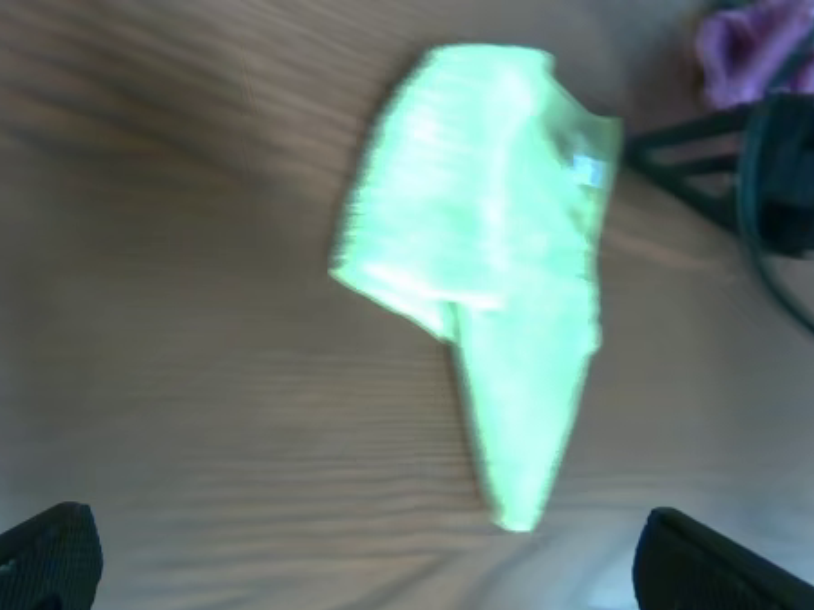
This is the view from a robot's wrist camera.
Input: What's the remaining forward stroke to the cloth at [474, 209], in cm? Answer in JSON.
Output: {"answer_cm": 25.4}
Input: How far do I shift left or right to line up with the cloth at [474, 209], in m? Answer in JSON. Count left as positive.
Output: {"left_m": -0.064}
